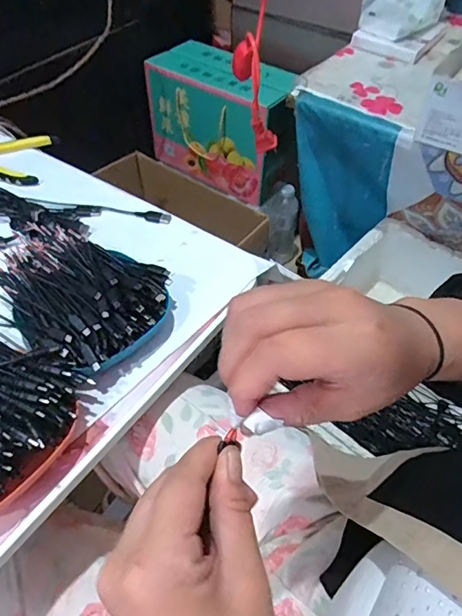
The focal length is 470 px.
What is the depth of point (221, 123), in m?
1.009
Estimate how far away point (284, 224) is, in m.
1.161
